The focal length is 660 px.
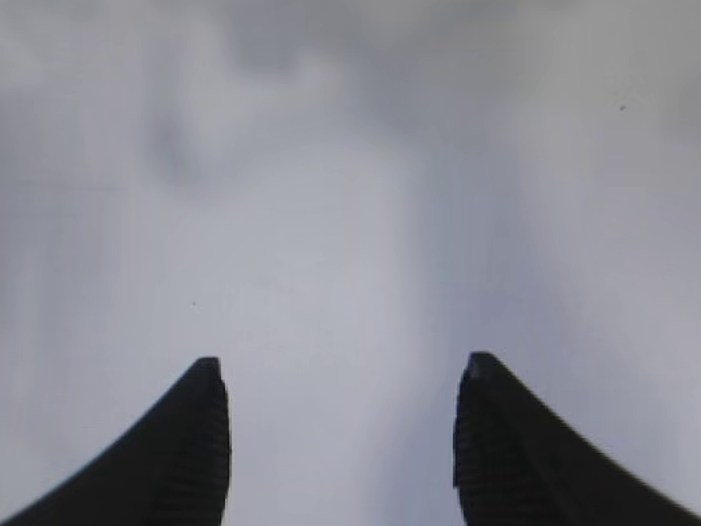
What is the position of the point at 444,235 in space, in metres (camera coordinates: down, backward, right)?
(-0.012, -0.281, 0.040)

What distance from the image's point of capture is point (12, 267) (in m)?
0.280

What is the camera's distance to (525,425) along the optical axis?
0.092 meters

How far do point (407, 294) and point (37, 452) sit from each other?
17.9 cm

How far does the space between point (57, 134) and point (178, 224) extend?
2.31 inches

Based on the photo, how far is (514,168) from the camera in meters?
0.274

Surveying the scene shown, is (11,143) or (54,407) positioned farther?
(54,407)

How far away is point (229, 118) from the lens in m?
0.266

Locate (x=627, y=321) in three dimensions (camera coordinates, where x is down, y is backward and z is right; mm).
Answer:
(26, -293, 120)

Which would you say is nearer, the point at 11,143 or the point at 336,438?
the point at 11,143

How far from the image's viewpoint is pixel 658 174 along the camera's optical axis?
27.7cm

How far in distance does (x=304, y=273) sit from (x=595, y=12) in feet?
0.514

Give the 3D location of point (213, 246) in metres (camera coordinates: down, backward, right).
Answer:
(-0.007, -0.280, -0.058)

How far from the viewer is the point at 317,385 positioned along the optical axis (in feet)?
0.976

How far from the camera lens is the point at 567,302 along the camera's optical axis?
29.0cm

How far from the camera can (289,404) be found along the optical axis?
300 mm

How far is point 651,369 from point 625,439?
0.035m

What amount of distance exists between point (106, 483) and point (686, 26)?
0.889ft

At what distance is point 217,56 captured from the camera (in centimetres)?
26.0

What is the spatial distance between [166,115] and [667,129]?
20.3cm
